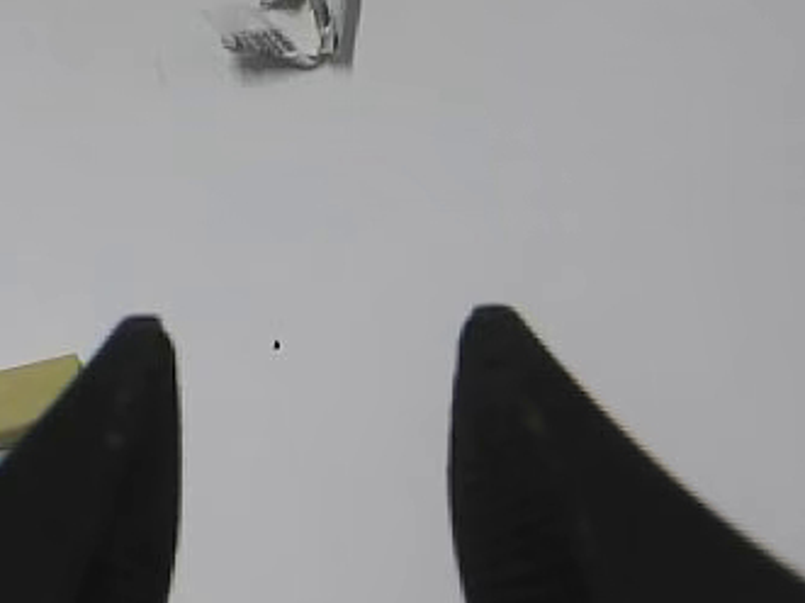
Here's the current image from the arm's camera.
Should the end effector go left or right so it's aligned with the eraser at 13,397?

left

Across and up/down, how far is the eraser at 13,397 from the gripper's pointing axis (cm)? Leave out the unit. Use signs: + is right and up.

[-8.9, -13.9]

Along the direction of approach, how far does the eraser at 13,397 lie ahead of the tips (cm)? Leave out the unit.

19.9

